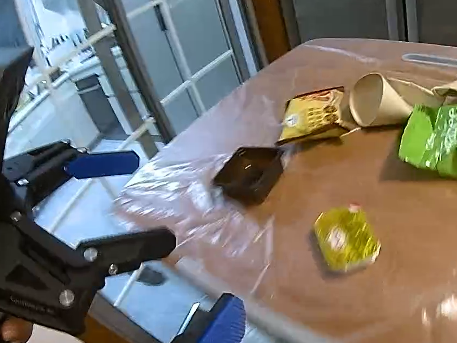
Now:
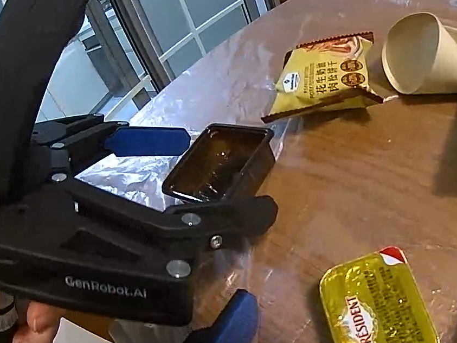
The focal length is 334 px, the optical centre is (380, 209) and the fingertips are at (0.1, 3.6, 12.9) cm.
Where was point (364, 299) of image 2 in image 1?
[339, 228]
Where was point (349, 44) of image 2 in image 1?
[328, 95]
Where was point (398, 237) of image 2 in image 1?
[360, 202]
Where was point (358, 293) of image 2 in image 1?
[336, 225]
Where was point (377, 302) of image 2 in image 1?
[347, 229]
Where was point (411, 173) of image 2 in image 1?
[368, 170]
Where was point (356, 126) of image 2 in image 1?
[334, 147]
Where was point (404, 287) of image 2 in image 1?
[361, 220]
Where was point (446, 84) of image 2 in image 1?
[390, 118]
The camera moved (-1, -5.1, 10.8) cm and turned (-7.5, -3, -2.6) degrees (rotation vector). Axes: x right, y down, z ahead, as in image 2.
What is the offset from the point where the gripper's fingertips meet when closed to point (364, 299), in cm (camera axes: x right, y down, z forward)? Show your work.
Same point in image 1: (339, 228)
Lens distortion: small
Without the rotation = (339, 228) rotated by (7.5, 3, 2.6) degrees = (357, 183)
Parallax in y = 183 − 299 = -116 px
Pixels from centre = 183 − 209 = -26 px
Depth = (focal length × move down − pixels from centre × move ahead) ÷ parallax = (334 × (-5.1) − (-26) × 10.8) ÷ (-116) = (-1703.4 − (-280.8)) ÷ (-116) = -1422.6 ÷ (-116) = 12.3 cm
Right of the camera = (x − centre x) × depth ÷ focal length = (364 − 380) × 12.3 ÷ 334 = -0.6 cm
Down from the camera = (y − centre y) × depth ÷ focal length = (299 − 209) × 12.3 ÷ 334 = 3.3 cm
Offset = (right, down, depth) − fingertips = (-0.6, 3.3, 12.3) − (0.1, 3.6, 12.9) = (-0.7, -0.3, -0.6) cm
Between the fingers? yes
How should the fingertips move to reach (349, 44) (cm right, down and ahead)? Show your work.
Same point in image 1: (328, 95)
Lens distortion: too large to triangulate
Depth by eye ≈ 20.8 cm
Right of the camera ≈ -2.1 cm
Down from the camera ≈ -11.3 cm
Offset = (right, down, depth) − fingertips = (-2.1, -11.3, 20.8) − (0.1, 3.6, 12.9) = (-2.2, -14.9, 7.9) cm
Between the fingers? no
